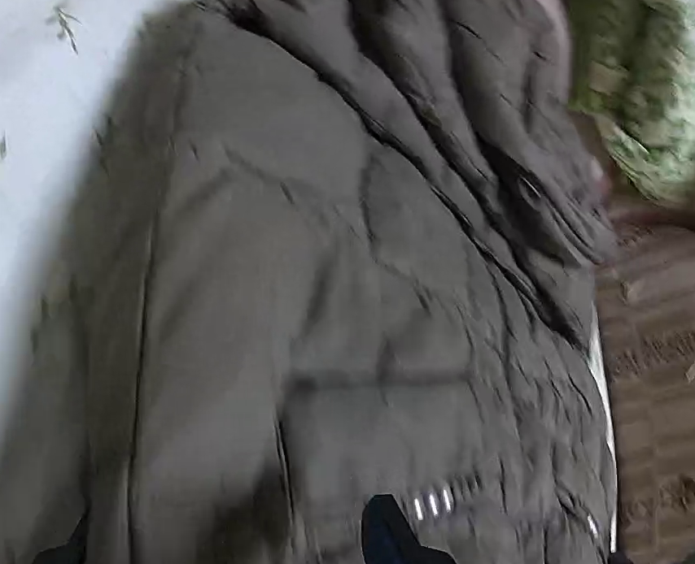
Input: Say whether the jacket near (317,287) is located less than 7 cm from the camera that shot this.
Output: No.
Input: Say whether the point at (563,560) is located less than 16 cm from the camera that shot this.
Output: No.
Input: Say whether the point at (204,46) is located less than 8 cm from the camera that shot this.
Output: No.
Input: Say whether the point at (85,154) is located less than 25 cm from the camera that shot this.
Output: Yes.
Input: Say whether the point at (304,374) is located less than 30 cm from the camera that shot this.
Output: Yes.
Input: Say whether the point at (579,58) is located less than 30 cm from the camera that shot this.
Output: No.
